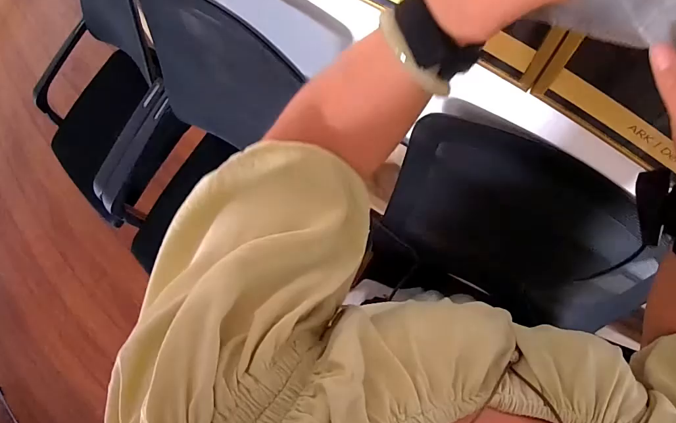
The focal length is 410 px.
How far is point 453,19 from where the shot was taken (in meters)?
0.217

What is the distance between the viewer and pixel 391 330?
9.41 inches

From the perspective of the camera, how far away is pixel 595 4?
21.9cm

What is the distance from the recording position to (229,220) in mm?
260

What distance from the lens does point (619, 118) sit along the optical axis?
341mm

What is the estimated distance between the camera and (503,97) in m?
0.511

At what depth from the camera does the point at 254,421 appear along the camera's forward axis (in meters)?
0.164

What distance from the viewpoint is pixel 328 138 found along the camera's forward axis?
276 millimetres

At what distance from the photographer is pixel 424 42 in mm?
226
